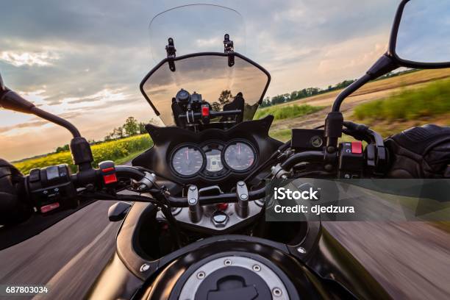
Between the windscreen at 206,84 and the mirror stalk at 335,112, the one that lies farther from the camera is the windscreen.
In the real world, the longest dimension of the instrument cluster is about 252 mm.
